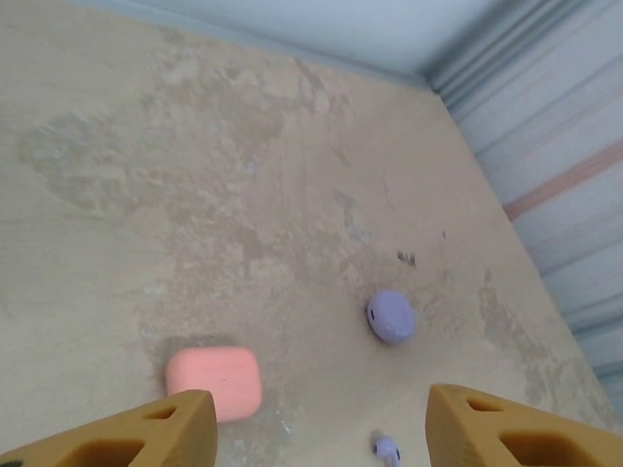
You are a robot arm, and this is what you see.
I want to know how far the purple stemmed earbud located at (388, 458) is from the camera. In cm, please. 34.6
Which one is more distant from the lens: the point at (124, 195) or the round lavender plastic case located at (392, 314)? round lavender plastic case located at (392, 314)
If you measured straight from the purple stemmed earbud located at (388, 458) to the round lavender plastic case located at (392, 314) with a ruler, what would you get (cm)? 11.6
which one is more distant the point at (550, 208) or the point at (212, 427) point at (550, 208)
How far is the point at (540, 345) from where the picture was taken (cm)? 59.3
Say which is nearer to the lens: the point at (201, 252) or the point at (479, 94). point at (201, 252)
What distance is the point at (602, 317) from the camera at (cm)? 70.6
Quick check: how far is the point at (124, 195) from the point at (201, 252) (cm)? 6.5
